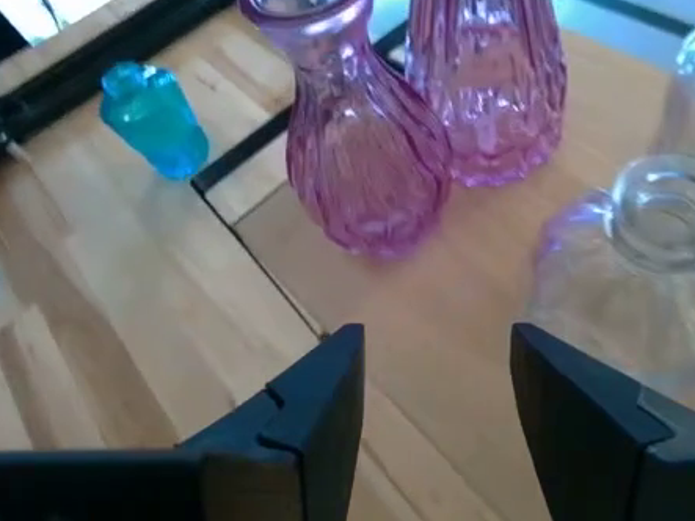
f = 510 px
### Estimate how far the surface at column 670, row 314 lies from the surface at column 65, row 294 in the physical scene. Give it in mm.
466

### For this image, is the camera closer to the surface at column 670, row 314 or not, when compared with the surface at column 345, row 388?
No

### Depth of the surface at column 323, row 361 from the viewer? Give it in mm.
84

